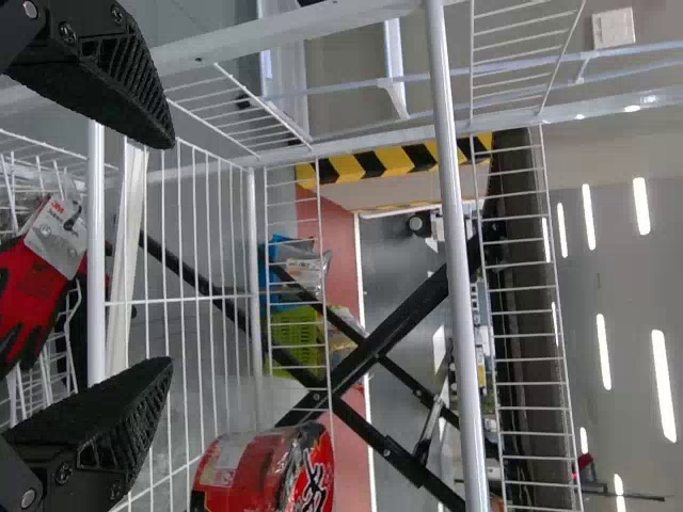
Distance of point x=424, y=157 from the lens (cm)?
approx. 153.7 centimeters
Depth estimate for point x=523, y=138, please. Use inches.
approx. 18.9 inches
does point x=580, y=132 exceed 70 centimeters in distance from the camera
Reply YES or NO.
YES
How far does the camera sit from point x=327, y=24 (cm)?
approx. 27.3 centimeters
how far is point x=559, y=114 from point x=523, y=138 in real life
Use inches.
approx. 1.7 inches
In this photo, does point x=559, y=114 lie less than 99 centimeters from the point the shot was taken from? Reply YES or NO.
YES
